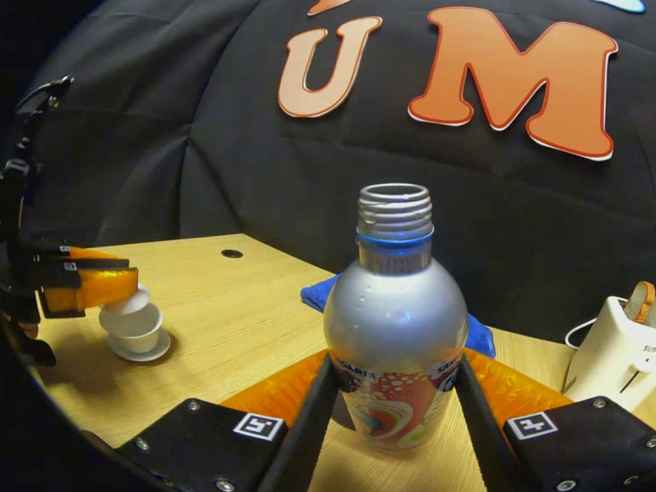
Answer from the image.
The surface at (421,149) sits 46 cm from the camera.
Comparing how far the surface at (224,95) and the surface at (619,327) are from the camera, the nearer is the surface at (619,327).
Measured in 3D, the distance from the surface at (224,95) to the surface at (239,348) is 95 cm.
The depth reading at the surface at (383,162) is 52 cm.
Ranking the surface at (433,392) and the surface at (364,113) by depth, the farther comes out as the surface at (364,113).
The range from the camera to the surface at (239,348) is 34 cm.
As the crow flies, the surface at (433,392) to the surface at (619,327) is 29 cm.
